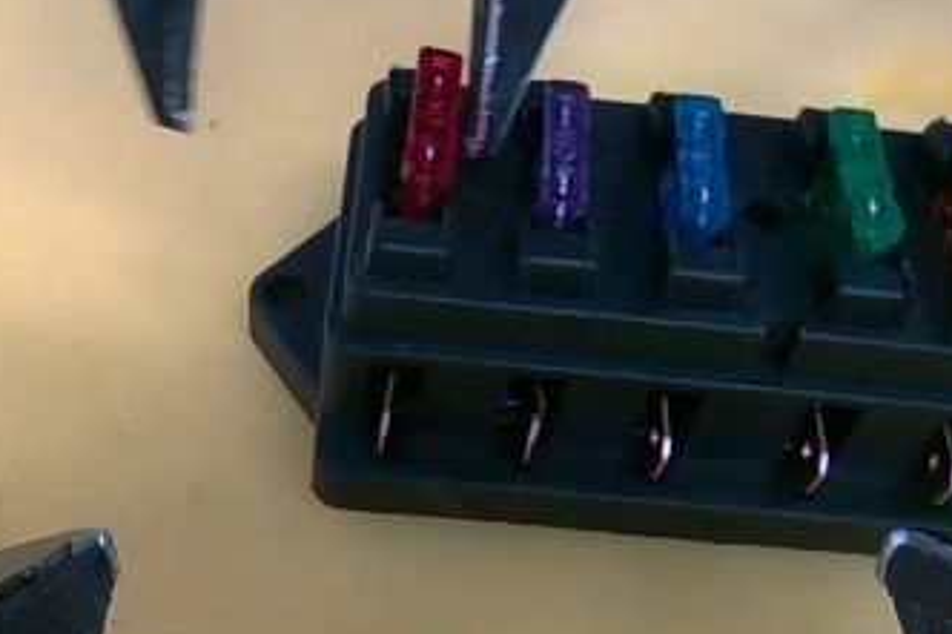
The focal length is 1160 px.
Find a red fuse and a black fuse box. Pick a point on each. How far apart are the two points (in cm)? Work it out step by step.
Red fuse: pixel (428, 164), depth: about 13.2 cm
Black fuse box: pixel (746, 388), depth: about 13.4 cm
Offset across the image: about 4.5 cm
Depth offset = 13.4 - 13.2 = 0.2 cm
Total distance = sqrt(offset across the image^2 + depth offset^2) = sqrt(4.5^2 + 0.2^2) = 4.5 cm
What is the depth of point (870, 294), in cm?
12.9
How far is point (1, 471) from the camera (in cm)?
14.2
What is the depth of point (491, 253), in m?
0.132
